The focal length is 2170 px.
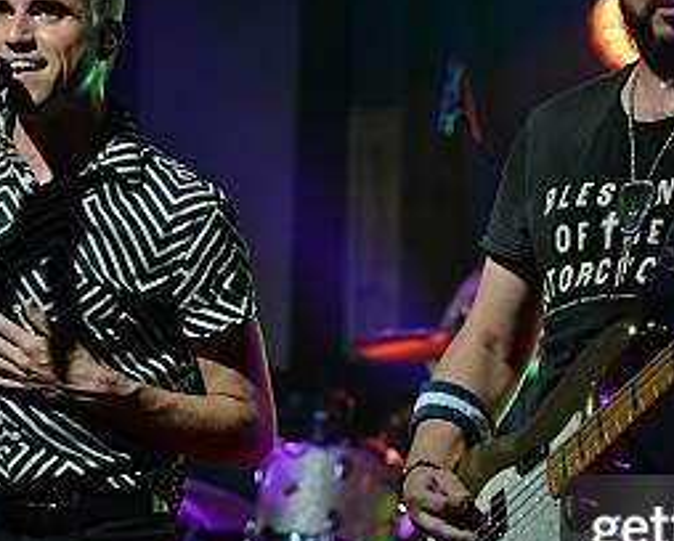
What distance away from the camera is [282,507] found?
7.62 m

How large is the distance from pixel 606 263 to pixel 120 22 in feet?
3.52

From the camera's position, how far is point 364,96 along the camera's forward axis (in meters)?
9.55

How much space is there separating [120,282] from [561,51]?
529 centimetres

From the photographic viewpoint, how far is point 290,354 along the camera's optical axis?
9295 mm

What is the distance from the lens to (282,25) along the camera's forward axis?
32.0 ft

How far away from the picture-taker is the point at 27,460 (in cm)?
347

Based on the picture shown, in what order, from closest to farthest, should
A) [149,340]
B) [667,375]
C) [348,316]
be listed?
[667,375] → [149,340] → [348,316]

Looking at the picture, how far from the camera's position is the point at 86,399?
3.41 meters

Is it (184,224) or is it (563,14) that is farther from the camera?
(563,14)

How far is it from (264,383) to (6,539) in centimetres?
55

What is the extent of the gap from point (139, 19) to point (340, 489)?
118 inches

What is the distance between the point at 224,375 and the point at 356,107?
235 inches

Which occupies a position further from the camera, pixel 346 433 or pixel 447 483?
pixel 346 433

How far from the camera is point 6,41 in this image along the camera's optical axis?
11.9 ft

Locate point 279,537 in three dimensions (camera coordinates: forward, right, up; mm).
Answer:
(7604, -200, -935)

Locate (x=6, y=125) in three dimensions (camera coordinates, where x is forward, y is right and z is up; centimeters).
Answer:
(380, -57, 25)

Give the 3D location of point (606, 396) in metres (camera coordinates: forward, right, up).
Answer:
(3.16, 0.39, -0.18)

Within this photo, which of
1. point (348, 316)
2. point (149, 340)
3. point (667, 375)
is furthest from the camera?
point (348, 316)

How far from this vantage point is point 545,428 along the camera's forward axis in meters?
3.24

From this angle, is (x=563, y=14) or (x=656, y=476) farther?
(x=563, y=14)

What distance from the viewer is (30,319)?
3.55 m

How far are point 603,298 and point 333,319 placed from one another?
19.9ft
